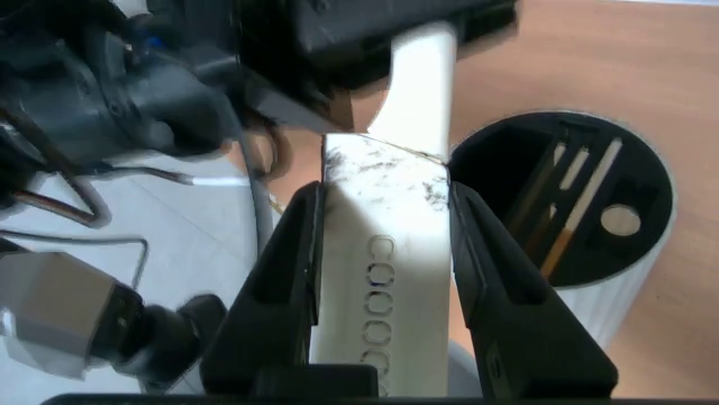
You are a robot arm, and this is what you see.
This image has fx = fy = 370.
> What's the distance from my viewpoint to pixel (679, 293)? (Unit: inches)
12.9
> Does pixel (688, 180) lie farther from the camera than pixel (627, 154)? Answer yes or no.
Yes
> Is pixel (601, 273) more distant from the camera than 4 inches? Answer yes or no.
Yes
> Guess how far pixel (600, 77) is from the lens. (Unit: inches)
19.4
> Pixel (631, 70) and pixel (600, 77): distance? (Unit: inches)
1.4
